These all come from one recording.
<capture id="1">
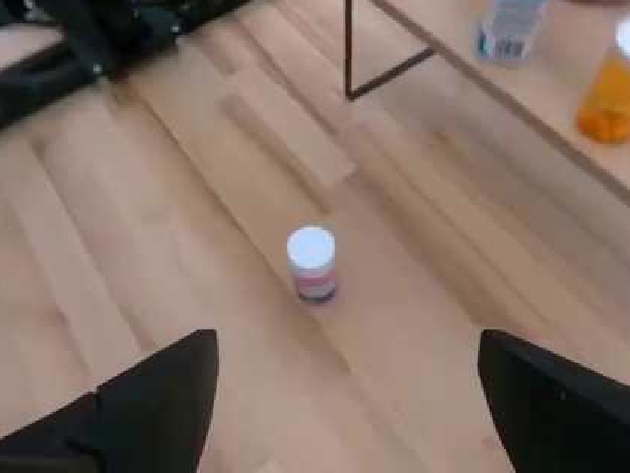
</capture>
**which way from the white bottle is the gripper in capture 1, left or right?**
left

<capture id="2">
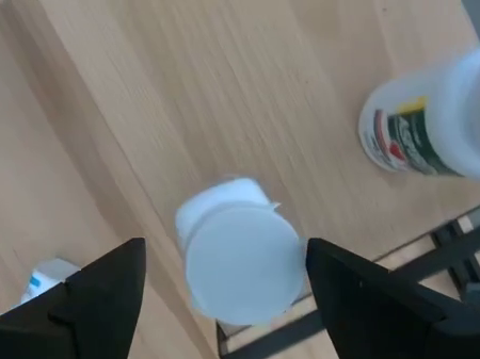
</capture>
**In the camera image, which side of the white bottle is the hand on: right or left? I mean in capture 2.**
left

